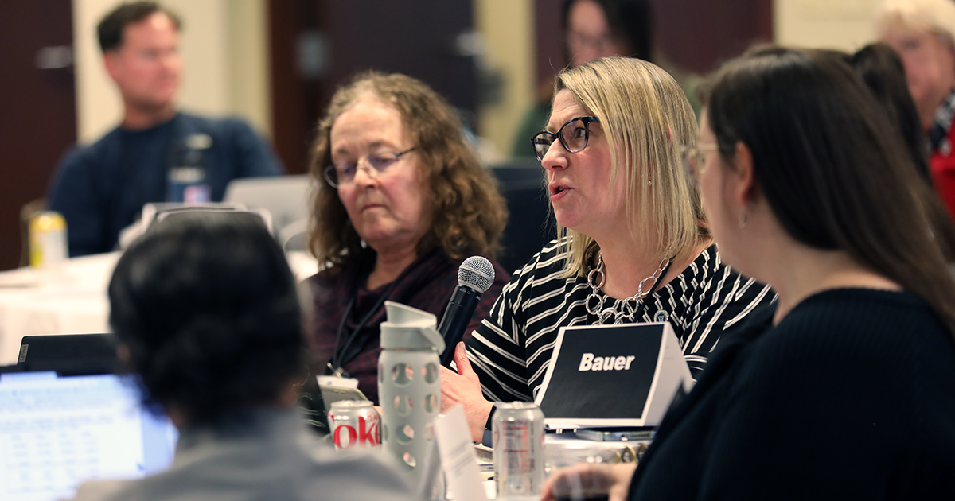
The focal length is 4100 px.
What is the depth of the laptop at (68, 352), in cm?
498.6
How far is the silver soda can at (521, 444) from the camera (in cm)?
496.0
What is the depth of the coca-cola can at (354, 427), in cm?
512.3
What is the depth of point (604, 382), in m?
5.043
